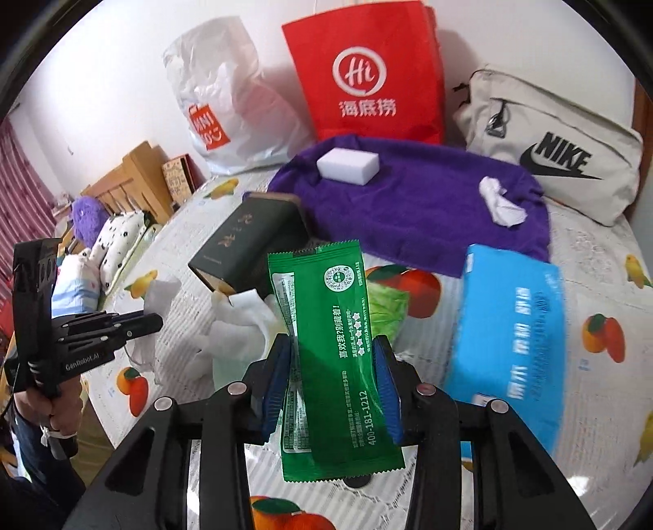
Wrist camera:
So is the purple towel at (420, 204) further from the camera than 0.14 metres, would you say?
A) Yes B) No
A)
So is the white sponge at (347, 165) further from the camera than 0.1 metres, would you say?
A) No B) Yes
B)
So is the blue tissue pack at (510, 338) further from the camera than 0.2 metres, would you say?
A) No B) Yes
A)
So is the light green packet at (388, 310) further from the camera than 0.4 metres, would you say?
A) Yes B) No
B)
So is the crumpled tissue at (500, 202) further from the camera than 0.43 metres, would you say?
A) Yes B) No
B)
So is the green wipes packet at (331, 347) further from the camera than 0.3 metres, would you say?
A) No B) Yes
A)
